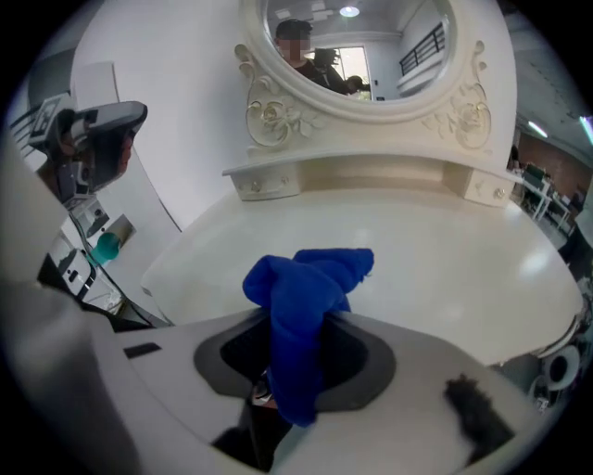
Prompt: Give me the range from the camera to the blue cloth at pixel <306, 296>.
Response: 8.5 cm

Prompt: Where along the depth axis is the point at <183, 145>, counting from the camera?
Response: 42.4 cm

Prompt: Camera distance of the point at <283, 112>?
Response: 27.3 cm

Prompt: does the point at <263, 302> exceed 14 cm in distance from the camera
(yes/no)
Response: No

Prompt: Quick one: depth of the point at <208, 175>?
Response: 50.6 cm

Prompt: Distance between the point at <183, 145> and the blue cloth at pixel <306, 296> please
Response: 73.3 cm

